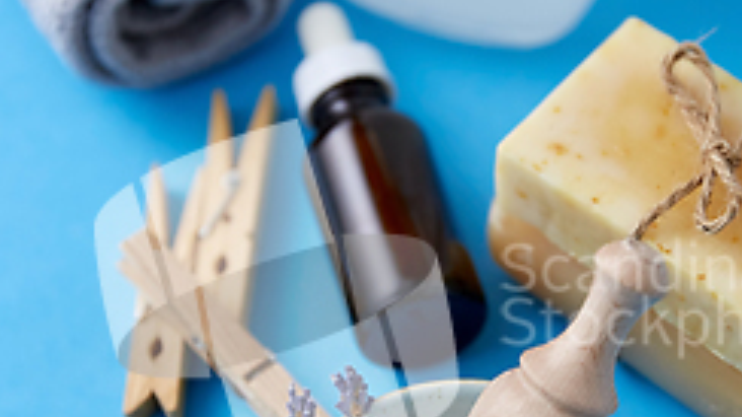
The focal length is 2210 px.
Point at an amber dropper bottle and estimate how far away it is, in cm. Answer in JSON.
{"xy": [381, 202], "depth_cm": 56.5}
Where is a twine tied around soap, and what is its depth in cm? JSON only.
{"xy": [713, 153], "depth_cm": 51.3}
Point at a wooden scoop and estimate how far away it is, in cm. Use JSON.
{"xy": [561, 397], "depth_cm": 47.1}
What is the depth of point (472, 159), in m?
0.607
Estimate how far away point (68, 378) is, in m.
0.582
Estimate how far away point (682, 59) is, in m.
0.544
